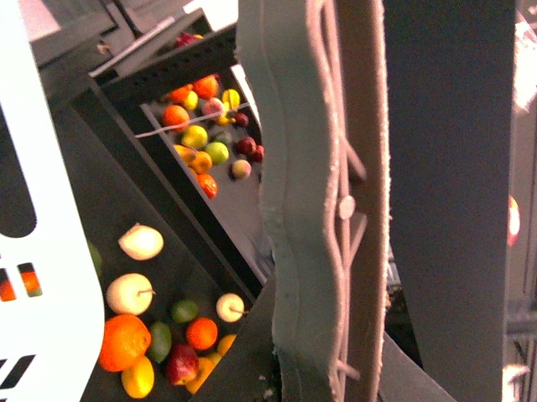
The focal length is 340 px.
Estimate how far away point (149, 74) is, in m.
0.665
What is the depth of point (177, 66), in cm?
63.9
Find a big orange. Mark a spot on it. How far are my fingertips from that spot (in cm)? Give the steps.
Where the fingertips would meet: at (298, 275), depth: about 10.2 cm
Big orange: at (174, 116), depth: about 99.0 cm
Ahead = object depth - fingertip depth = 99.0 - 10.2 = 88.8 cm
Right of the fingertips: about -29.1 cm
Down from the fingertips: about -28.3 cm
Total distance = sqrt(ahead^2 + right^2 + down^2) = sqrt(88.8^2 + (-29.1)^2 + (-28.3)^2) = 97.6 cm
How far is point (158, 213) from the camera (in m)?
0.841
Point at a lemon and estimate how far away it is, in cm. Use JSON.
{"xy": [138, 377], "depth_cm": 63.3}
